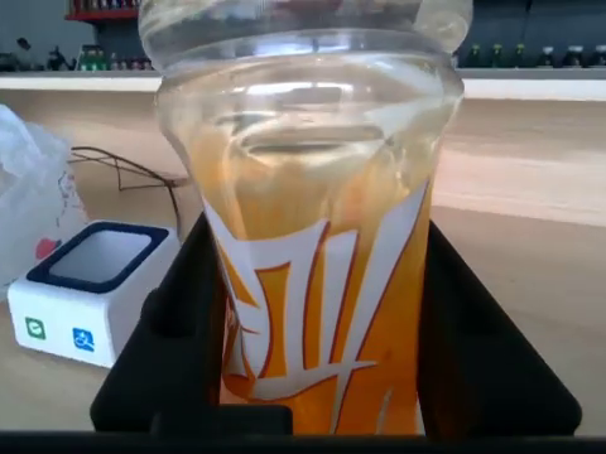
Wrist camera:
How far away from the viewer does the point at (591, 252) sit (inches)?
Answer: 19.4 in.
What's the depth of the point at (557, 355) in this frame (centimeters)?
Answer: 36.9 cm.
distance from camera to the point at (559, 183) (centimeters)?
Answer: 48.8 cm.
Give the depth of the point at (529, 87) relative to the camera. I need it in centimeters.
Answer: 40.1 cm.
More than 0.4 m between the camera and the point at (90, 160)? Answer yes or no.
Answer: Yes.
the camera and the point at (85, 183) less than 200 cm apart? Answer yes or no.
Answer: Yes.
